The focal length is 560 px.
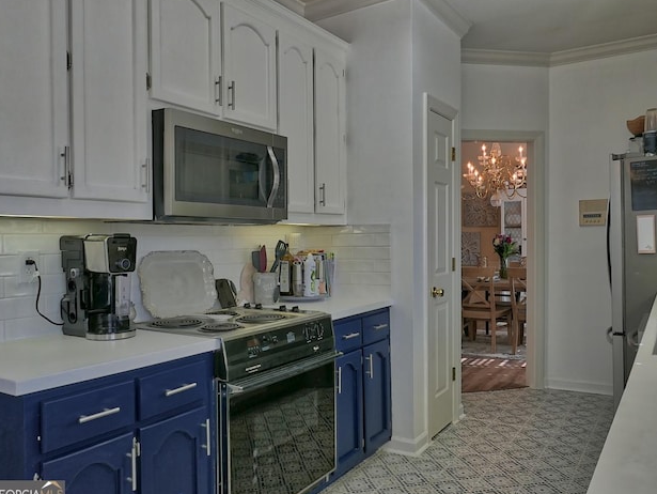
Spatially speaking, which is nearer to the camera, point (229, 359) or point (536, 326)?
point (229, 359)

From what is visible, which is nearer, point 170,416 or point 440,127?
point 170,416

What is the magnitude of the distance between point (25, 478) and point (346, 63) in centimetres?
276

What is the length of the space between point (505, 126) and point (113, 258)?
344 centimetres

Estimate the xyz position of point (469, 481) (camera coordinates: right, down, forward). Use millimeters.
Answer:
(714, 1187, 2834)

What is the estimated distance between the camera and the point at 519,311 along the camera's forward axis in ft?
20.4

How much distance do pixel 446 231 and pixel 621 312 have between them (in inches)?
43.6

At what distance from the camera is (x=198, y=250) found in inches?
111

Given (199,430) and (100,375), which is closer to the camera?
(100,375)

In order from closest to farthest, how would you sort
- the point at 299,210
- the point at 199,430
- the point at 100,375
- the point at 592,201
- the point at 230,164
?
the point at 100,375
the point at 199,430
the point at 230,164
the point at 299,210
the point at 592,201

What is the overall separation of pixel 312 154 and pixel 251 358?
138 centimetres

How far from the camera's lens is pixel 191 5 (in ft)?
7.72

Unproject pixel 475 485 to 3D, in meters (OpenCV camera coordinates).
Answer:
(0.73, 1.19, 2.79)

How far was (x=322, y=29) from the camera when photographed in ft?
10.5

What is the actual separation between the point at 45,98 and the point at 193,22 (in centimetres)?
79

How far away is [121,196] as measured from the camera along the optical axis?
2.06 metres

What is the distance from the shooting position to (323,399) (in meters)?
2.61

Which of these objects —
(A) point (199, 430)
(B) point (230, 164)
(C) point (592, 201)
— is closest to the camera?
(A) point (199, 430)

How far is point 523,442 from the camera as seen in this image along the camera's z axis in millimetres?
3373

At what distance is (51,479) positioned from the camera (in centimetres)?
152

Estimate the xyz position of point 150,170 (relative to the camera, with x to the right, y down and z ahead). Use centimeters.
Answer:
(-69, -30, 218)

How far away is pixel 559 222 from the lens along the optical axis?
14.9ft

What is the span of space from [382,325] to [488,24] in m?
2.18
